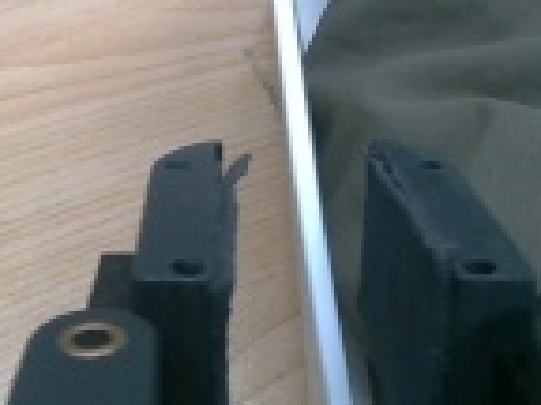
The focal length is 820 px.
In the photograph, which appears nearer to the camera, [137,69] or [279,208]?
[279,208]

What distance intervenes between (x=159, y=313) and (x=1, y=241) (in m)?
0.139

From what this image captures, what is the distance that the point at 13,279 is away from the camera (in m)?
0.199

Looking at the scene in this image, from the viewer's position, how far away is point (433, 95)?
0.572 ft

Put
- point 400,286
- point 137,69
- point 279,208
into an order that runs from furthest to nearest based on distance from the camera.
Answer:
point 137,69 → point 279,208 → point 400,286

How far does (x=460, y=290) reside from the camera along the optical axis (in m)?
0.078

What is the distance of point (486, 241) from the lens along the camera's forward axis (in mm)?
83

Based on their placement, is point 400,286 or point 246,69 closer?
point 400,286

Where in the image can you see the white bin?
(298, 91)

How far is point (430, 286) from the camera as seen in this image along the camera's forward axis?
8.2 centimetres

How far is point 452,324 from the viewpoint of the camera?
79 millimetres

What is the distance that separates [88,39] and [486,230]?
182 millimetres

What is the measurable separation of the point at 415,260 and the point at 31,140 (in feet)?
0.520

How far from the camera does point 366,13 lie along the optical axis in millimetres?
190

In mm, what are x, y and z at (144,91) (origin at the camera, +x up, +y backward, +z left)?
(32, -233, 37)

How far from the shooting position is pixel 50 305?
0.643 feet

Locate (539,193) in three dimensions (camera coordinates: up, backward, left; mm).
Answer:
(2, -149, -48)
